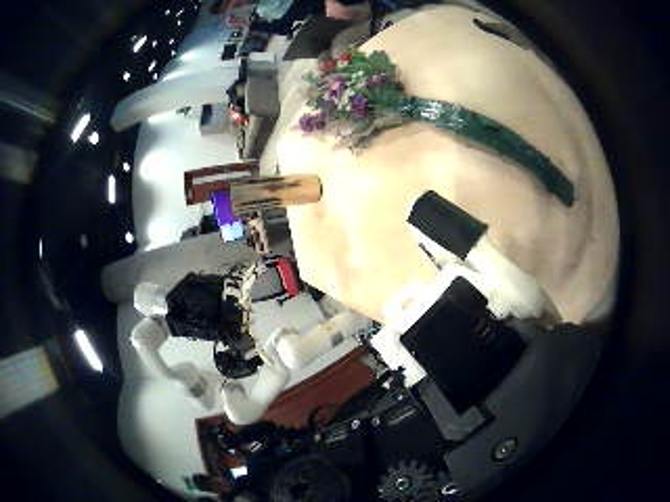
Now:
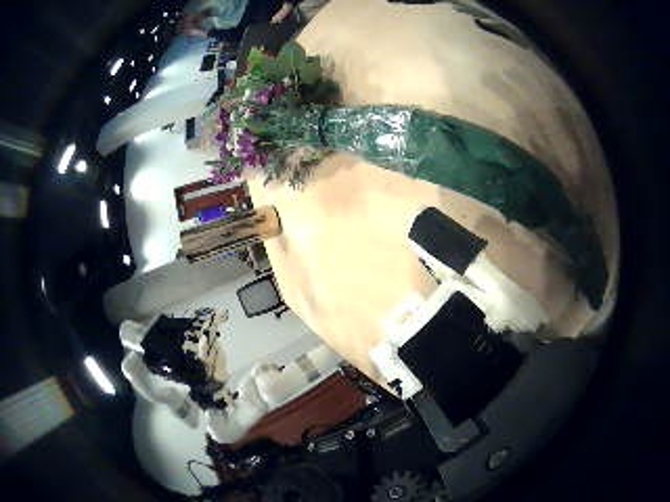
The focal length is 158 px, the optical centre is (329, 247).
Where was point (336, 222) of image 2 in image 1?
[390, 177]
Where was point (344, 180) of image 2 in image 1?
[402, 146]
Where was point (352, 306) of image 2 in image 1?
[395, 250]
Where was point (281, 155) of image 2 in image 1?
[371, 118]
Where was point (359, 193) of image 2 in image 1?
[414, 154]
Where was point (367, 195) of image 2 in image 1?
[420, 156]
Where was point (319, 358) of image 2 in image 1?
[343, 322]
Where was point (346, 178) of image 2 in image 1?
[404, 145]
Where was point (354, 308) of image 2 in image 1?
[397, 252]
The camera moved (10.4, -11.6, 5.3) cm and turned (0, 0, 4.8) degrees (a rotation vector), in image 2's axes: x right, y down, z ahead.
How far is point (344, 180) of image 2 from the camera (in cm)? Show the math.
Match in image 1: (402, 146)
Lens distortion: too large to triangulate
Depth ≈ 20.4 cm
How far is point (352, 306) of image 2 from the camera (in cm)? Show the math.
Match in image 1: (395, 250)
Lens distortion: small
Without the rotation = (395, 250) rotated by (0, 0, -4.8) degrees = (395, 244)
Shift in y = 244 - 306 = -62 px
Pixels from centre = 244 - 247 = -3 px
Depth = (focal length × move down - pixels from centre × move ahead) / shift = (158 × (-11.6) - (-3) × 5.3) / (-62) = (-1832.8 - (-15.9)) / (-62) = -1816.9 / (-62) = 29.3 cm
